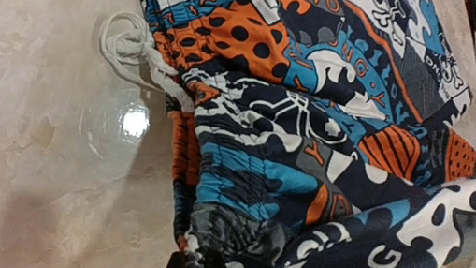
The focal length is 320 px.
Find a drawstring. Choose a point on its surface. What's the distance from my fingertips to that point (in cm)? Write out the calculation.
Where the fingertips would meet: at (196, 266), depth ~ 9.3 cm
Drawstring: at (132, 47), depth ~ 23.1 cm
Forward = object depth - fingertip depth = 23.1 - 9.3 = 13.8 cm
Right of the fingertips ~ -4.7 cm
Down from the fingertips ~ -9.3 cm
Total distance = sqrt(forward**2 + right**2 + down**2) = sqrt(13.8**2 + (-4.7)**2 + (-9.3)**2) = 17.3 cm
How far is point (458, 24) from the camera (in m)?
0.442
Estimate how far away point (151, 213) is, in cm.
21.0
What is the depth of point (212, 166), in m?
0.124
